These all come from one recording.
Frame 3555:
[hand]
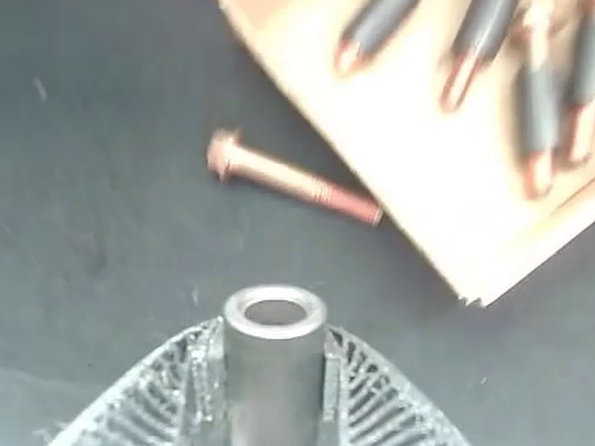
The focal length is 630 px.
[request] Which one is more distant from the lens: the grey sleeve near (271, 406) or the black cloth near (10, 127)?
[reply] black cloth
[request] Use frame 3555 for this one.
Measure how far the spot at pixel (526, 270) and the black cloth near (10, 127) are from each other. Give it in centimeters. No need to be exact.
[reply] 22
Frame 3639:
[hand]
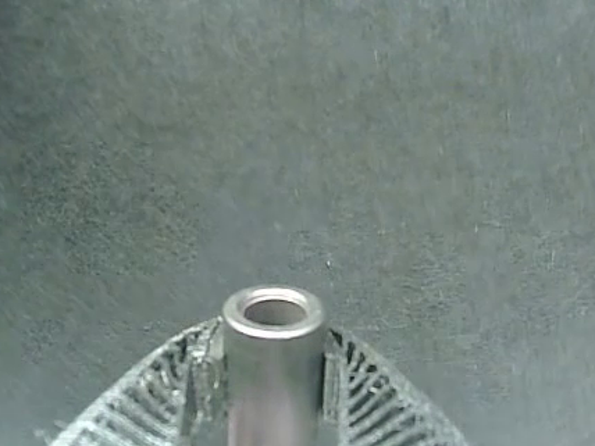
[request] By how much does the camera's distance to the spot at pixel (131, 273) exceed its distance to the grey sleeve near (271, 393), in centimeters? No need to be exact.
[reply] 13
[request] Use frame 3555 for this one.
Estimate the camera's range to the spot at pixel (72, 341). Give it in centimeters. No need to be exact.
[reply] 27
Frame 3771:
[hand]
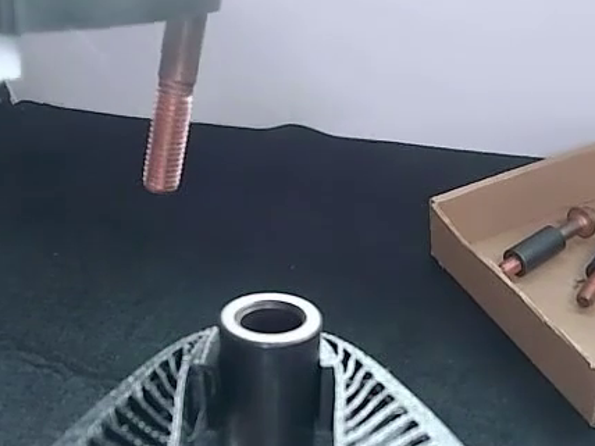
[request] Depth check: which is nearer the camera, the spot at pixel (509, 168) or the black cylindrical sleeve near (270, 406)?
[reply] black cylindrical sleeve near (270, 406)
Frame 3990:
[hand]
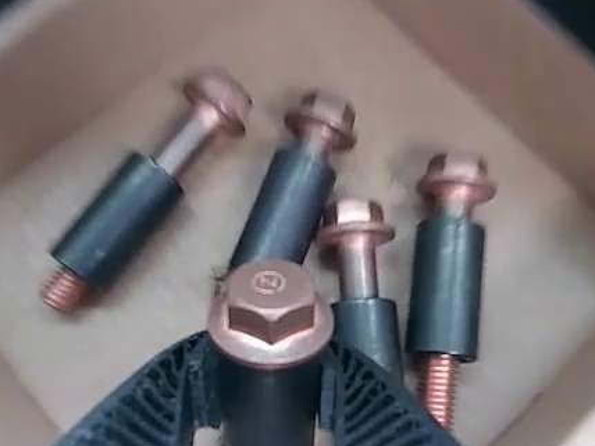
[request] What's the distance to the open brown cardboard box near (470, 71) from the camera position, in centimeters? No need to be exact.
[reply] 18
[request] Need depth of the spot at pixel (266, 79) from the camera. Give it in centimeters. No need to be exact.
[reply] 19
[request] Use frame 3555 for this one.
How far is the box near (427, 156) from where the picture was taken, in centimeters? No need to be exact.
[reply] 26
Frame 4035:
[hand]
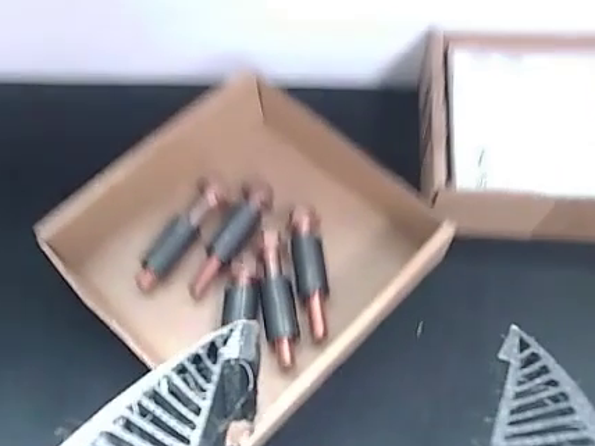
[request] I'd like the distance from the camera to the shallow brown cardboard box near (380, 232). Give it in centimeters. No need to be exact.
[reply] 36
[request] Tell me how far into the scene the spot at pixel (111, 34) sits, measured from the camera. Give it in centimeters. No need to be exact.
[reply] 38
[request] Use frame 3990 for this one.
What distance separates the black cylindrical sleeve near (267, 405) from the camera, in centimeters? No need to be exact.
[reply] 12
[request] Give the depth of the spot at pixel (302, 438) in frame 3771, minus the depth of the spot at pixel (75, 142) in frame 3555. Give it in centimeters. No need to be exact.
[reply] -15
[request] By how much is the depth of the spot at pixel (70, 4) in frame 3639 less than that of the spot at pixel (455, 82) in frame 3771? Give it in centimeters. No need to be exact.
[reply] 23
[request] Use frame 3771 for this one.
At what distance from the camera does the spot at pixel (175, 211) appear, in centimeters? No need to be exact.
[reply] 50
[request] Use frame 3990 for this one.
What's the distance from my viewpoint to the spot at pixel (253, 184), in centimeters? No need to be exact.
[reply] 18
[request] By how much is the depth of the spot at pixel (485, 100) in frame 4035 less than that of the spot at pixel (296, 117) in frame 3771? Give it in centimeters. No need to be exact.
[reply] 21
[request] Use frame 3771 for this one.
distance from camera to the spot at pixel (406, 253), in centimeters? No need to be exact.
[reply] 41
